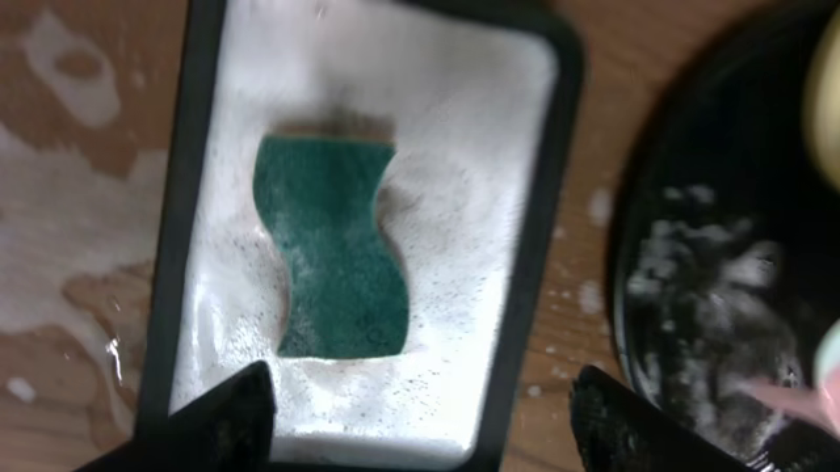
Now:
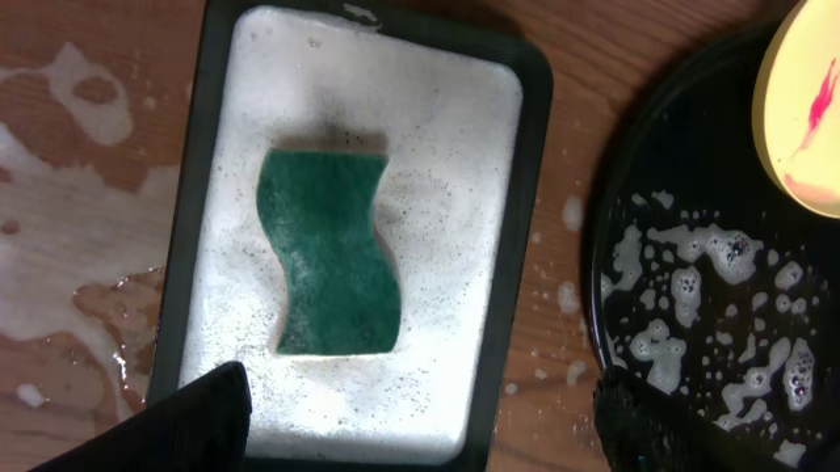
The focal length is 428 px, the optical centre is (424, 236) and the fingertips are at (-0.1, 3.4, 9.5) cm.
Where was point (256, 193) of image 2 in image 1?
[253, 182]
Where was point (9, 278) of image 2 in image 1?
out of view
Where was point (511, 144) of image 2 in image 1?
[537, 128]
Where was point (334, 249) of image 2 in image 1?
[336, 247]
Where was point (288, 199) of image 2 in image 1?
[285, 191]
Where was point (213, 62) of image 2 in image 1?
[204, 30]
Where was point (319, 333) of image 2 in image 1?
[322, 336]
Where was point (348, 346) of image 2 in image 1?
[353, 350]
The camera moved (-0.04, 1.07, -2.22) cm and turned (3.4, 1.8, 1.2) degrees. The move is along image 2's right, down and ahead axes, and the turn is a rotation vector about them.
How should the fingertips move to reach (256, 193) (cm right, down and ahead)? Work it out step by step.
Same point in image 1: (253, 182)
Lens distortion: small
With the camera's turn undone = (253, 182) rotated by (-3.4, -1.8, -1.2) degrees = (237, 211)
Parallax in x = 237 − 256 = -19 px
Pixels from centre = 237 − 424 = -187 px
Depth = (focal length × move right − pixels from centre × move ahead) / parallax = (428 × (-0.04) − (-187) × (-2.22)) / (-19) = (-17.12 − 415.14) / (-19) = -432.26 / (-19) = 22.8 cm
Right of the camera = (x − centre x) × depth / focal length = (256 − 424) × 22.8 / 428 = -8.9 cm
Down from the camera = (y − centre y) × depth / focal length = (193 − 236) × 22.8 / 428 = -2.3 cm
Offset = (right, down, depth) − fingertips = (-8.9, -2.3, 22.8) − (-0.1, 3.4, 9.5) = (-8.8, -5.7, 13.3) cm
Between the fingers? no
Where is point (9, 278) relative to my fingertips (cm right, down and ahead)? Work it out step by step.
Same point in image 1: out of view, so can't triangulate
Estimated depth ≈ 22.9 cm
Right of the camera ≈ -22.5 cm
Down from the camera ≈ 2.3 cm
Offset = (right, down, depth) − fingertips = (-22.5, 2.3, 22.9) − (-0.1, 3.4, 9.5) = (-22.4, -1.1, 13.4) cm
Between the fingers? no
